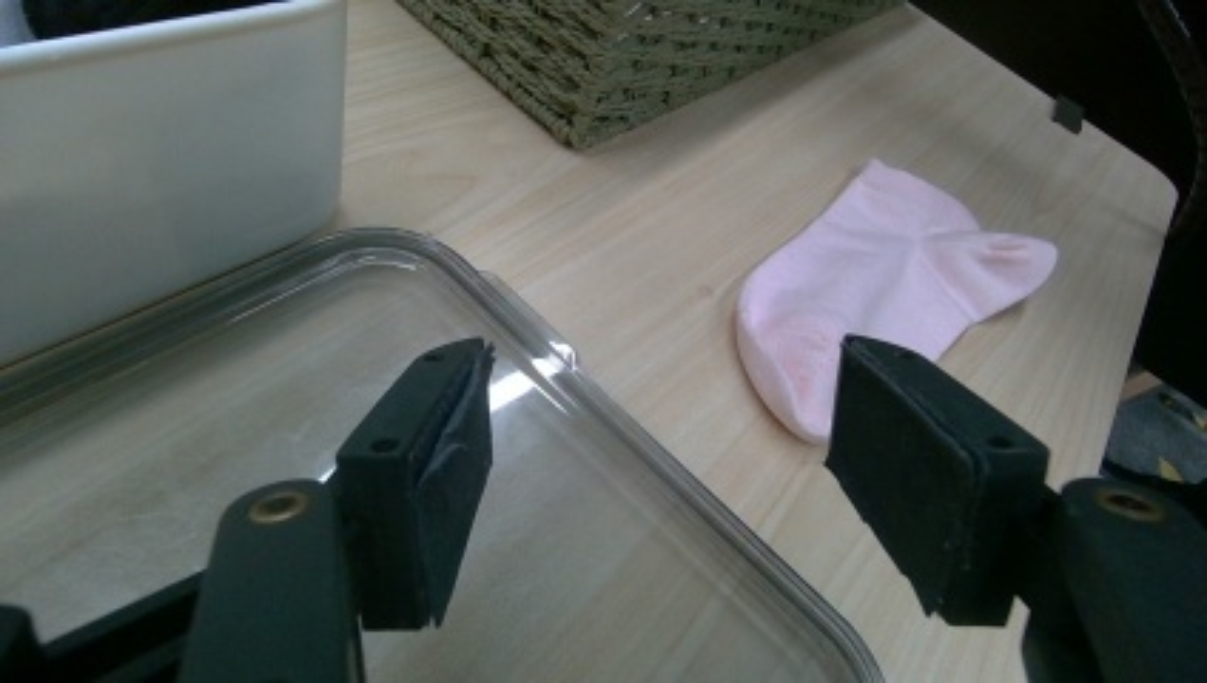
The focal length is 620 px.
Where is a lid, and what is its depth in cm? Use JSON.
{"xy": [203, 405], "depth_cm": 15.0}
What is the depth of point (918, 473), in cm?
7.8
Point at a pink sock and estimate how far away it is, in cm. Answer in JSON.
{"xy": [895, 274], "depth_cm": 26.6}
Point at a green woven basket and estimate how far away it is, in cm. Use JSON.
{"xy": [602, 64], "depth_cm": 21.7}
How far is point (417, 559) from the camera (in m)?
0.068
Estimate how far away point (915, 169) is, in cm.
32.4
